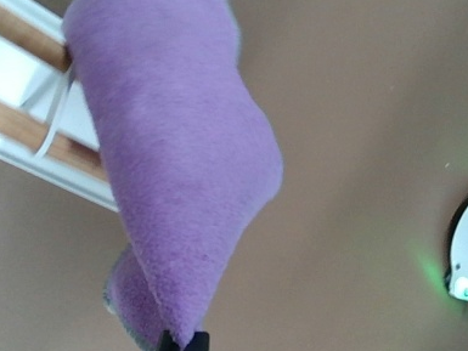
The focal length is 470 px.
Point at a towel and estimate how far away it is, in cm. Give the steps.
Location: (191, 156)
Edge pixels: (104, 163), (274, 137)
Size in the image = √((274 − 104)² + (163 − 137)²) = 172 px
Real size ≈ 6.8 cm
Depth = focal length × real size ÷ size in the image = 470 × 6.8 ÷ 172 = 18.6 cm
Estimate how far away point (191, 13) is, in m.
0.211
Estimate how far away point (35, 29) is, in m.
0.234
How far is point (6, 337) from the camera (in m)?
0.376
